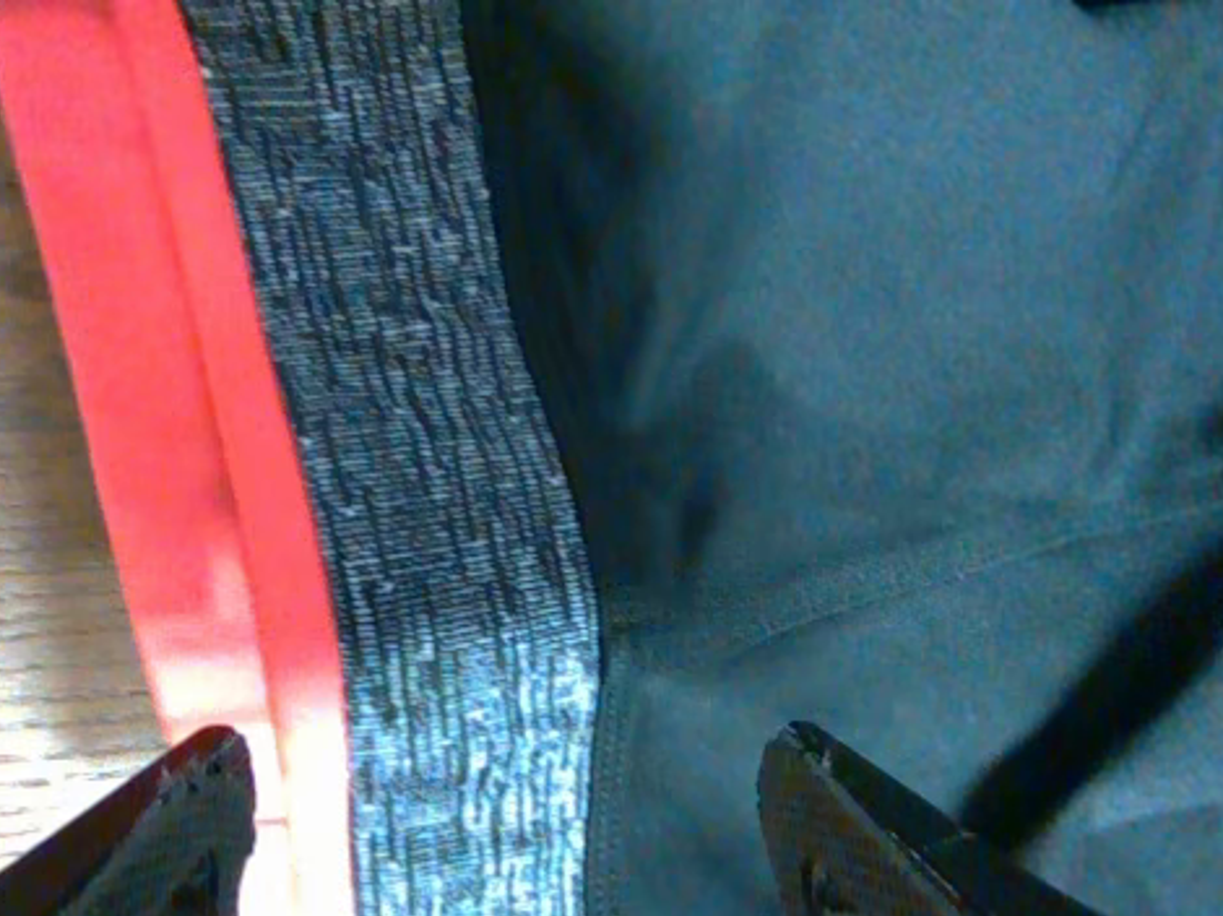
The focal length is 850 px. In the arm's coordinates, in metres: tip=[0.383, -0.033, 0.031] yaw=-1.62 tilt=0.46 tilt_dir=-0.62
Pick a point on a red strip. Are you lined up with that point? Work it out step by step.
Red strip: at (92, 55)
Spot straight below the gripper: (472, 717)
Gap right in the image ≈ -0.047 m
Gap up in the image ≈ 0.084 m
Image right, in the arm's axes = (cos(yaw), sin(yaw)) = (cos(-1.62), sin(-1.62)) = (-0.049, -0.999)
Image up, in the arm's axes = (-sin(yaw), cos(yaw)) = (0.999, -0.049)
Move = gap right * image right + gap up * image up = -0.047 * (-0.049, -0.999) + 0.084 * (0.999, -0.049) = (0.086, 0.043) m
Goal = tip + move = (0.383, -0.033) + (0.086, 0.043) = (0.469, 0.010) m
Length of the move = sqrt(0.086^2 + 0.043^2) = 0.096 m
Lined up (within 0.02 m)? 0.096 >= 0.02, so no
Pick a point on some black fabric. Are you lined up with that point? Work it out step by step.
Black fabric: at (334, 76)
Spot straight below the gripper: (472, 717)
Gap right in the image ≈ -0.017 m
Gap up in the image ≈ 0.082 m
Image right, in the arm's axes = (cos(yaw), sin(yaw)) = (cos(-1.62), sin(-1.62)) = (-0.049, -0.999)
Image up, in the arm's axes = (-sin(yaw), cos(yaw)) = (0.999, -0.049)
Move = gap right * image right + gap up * image up = -0.017 * (-0.049, -0.999) + 0.082 * (0.999, -0.049) = (0.083, 0.013) m
Goal = tip + move = (0.383, -0.033) + (0.083, 0.013) = (0.466, -0.020) m
Length of the move = sqrt(0.083^2 + 0.013^2) = 0.084 m
Lined up (within 0.02 m)? 0.084 >= 0.02, so no
